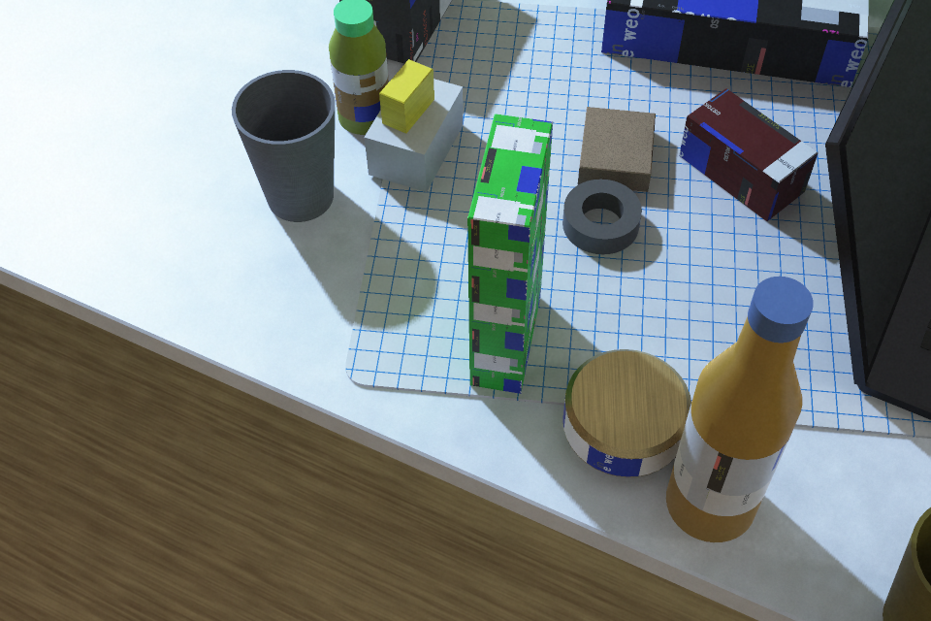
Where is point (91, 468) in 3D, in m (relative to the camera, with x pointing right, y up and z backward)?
(-0.470, -0.198, -1.489)

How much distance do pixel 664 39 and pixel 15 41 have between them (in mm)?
573

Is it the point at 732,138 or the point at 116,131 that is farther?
the point at 116,131

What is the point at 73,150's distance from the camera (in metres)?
0.980

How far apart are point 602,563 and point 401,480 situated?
10.52 inches

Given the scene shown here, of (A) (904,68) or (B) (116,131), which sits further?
(B) (116,131)

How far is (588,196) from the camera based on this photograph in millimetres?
917

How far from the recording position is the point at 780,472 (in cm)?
80.4

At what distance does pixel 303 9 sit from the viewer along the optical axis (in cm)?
107.7

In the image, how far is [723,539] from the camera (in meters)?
0.772

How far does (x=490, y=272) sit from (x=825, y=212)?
1.115 ft

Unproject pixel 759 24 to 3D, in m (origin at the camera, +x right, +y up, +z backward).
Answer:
(0.242, 0.235, -0.975)

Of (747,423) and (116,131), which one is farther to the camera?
(116,131)

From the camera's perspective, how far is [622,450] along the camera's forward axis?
773 millimetres

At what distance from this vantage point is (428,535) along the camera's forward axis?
1432 mm

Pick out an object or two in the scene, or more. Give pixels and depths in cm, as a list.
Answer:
- bottle (741,418): 65.5 cm

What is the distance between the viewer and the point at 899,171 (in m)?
0.802

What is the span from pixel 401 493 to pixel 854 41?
30.58 inches
